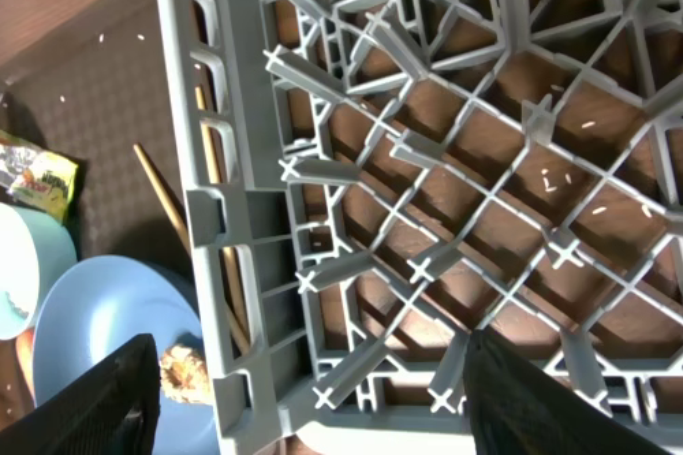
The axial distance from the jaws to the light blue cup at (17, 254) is 0.29 m.
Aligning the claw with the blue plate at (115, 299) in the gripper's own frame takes 0.17 m left and 0.15 m down.
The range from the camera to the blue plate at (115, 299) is 0.36 m.
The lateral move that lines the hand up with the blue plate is 0.17 m left.
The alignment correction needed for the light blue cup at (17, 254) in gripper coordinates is 0.29 m left and 0.15 m down.
